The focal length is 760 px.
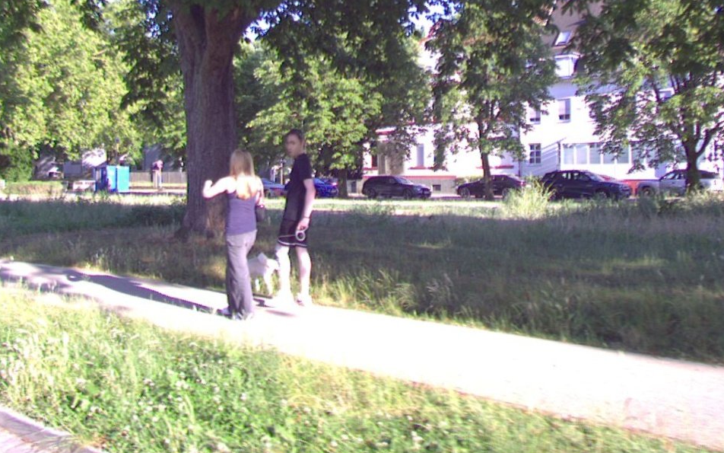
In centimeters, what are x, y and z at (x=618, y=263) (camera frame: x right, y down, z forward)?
(317, 44, 951)

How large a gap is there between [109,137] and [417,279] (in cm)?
7138

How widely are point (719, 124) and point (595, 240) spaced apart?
1878 cm

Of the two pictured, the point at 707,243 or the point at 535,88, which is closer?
the point at 707,243

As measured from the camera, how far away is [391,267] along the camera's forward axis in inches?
382

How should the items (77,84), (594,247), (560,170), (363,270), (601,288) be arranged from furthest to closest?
(77,84) → (560,170) → (594,247) → (363,270) → (601,288)

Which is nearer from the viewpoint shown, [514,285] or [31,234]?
[514,285]

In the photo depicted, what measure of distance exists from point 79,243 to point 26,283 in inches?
170

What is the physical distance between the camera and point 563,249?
11.2 m

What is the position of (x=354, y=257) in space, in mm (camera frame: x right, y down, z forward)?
(-98, 409, 10557)

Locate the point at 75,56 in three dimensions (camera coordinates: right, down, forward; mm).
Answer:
(-22079, -12716, 57322)

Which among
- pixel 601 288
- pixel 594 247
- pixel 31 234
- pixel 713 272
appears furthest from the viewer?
pixel 31 234

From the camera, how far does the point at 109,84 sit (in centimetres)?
7023

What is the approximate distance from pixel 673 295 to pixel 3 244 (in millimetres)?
13481

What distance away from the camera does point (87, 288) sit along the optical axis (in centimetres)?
1003

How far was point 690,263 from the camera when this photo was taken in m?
9.21

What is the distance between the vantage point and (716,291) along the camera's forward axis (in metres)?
7.35

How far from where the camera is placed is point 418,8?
38.3ft

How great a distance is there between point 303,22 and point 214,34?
525cm

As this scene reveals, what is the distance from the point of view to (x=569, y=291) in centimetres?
772

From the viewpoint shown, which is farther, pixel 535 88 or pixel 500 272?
pixel 535 88

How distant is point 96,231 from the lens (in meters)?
17.3

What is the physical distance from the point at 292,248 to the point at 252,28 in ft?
20.7
